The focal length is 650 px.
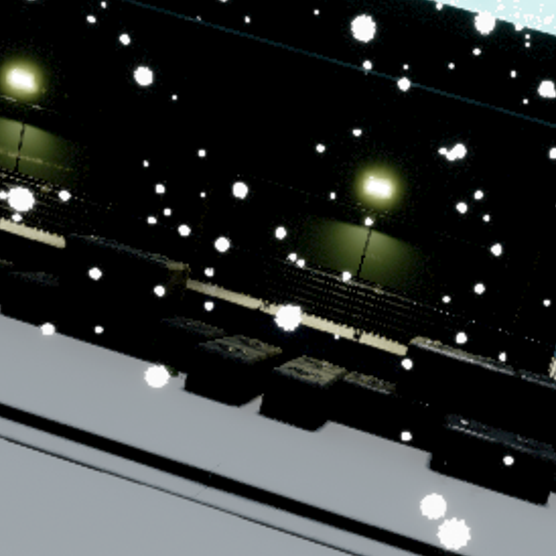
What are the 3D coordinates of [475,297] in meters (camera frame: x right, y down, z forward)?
(4.25, 0.43, 13.45)

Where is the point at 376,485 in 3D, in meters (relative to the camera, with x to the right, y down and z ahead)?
(1.39, 2.95, 8.75)

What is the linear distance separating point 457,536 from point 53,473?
598cm

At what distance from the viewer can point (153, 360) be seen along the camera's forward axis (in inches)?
494

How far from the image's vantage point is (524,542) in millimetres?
7802

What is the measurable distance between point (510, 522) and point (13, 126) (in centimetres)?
1371

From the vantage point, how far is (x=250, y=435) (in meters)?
9.73

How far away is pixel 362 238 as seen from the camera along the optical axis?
46.6 feet

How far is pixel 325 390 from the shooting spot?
1058 centimetres

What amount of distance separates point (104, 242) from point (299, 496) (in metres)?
7.04

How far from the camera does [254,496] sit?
25.9 feet

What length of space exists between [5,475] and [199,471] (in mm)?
2049

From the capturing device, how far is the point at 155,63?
608 inches

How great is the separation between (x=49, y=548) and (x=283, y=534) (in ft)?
8.04

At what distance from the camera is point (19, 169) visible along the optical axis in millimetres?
16571

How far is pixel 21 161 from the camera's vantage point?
16549 millimetres

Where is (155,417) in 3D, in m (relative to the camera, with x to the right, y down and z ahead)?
(-1.68, 2.05, 9.61)

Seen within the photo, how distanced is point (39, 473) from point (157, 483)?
124cm
